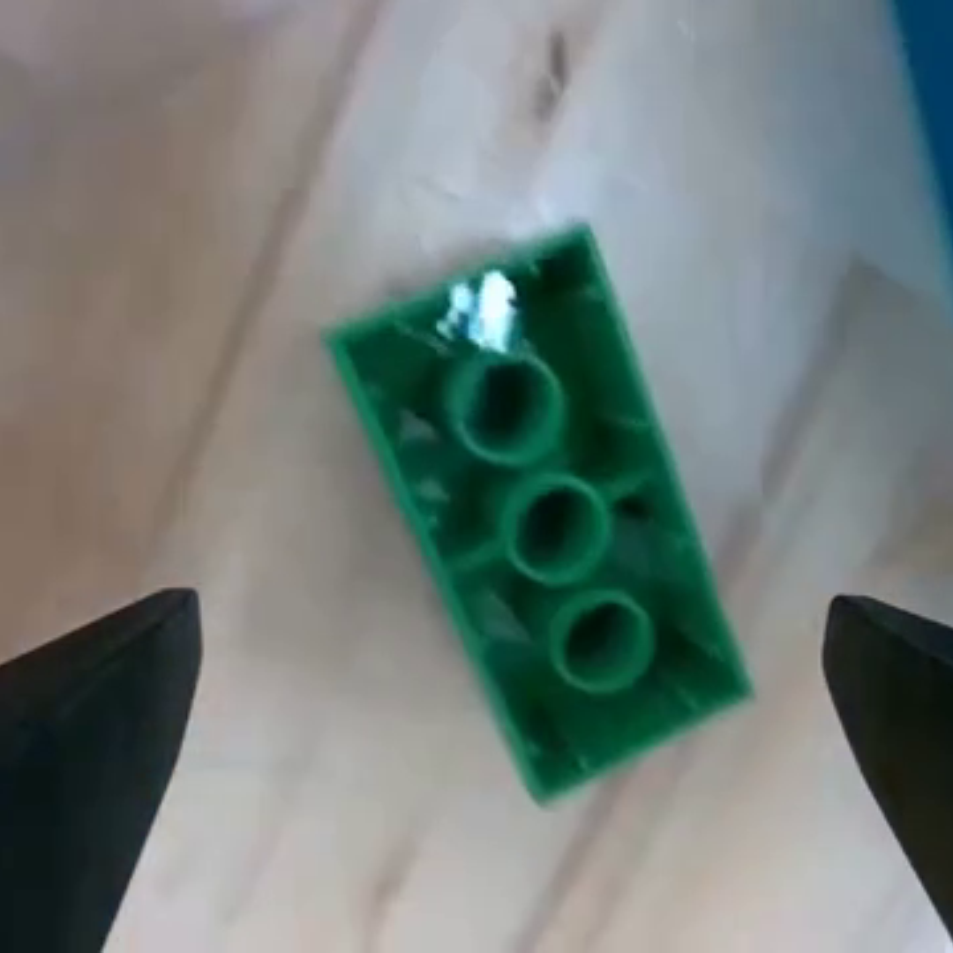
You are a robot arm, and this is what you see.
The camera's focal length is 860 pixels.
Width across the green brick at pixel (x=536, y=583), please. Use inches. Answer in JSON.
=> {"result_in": 1.2}
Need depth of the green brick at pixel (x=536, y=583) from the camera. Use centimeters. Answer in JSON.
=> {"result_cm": 10.8}
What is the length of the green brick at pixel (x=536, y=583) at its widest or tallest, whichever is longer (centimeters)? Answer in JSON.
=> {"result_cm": 6.4}
